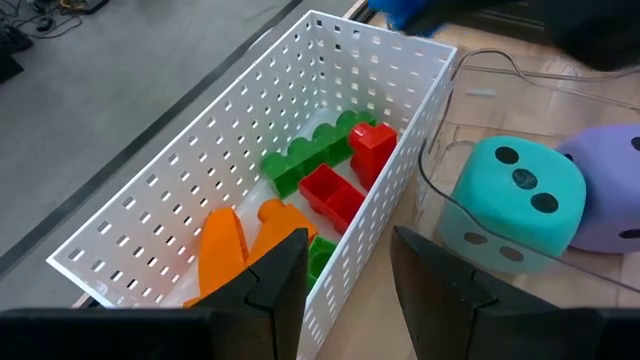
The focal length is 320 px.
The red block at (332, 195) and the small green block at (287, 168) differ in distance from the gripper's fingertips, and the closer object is the red block.
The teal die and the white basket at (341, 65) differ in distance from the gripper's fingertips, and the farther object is the white basket.
